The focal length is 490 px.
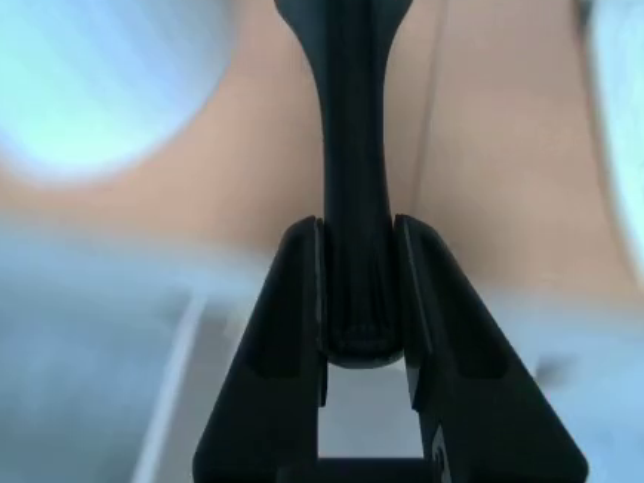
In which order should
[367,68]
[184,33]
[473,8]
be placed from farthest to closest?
[473,8] → [184,33] → [367,68]

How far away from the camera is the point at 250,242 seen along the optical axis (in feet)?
0.802

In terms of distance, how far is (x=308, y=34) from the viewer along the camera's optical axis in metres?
0.138

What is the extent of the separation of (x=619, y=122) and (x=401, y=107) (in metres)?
0.111

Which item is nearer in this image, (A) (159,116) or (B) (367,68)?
(B) (367,68)

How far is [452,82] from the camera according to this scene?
0.276 metres

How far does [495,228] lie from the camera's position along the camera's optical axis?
236 mm

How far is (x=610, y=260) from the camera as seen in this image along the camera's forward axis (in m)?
0.225

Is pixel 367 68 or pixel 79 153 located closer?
pixel 367 68

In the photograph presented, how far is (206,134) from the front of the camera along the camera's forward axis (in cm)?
27.2

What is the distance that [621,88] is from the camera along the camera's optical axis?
25.0 centimetres

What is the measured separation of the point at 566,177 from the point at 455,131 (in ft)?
0.201

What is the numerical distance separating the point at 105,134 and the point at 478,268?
0.646ft

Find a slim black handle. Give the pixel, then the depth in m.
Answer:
(356,126), 0.129 m

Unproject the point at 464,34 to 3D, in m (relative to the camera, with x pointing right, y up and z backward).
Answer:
(0.085, 0.125, -0.291)

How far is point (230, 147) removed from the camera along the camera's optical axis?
10.52 inches

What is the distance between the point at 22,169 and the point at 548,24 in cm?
32.1

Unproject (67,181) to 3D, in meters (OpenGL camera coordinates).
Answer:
(-0.144, 0.034, -0.270)
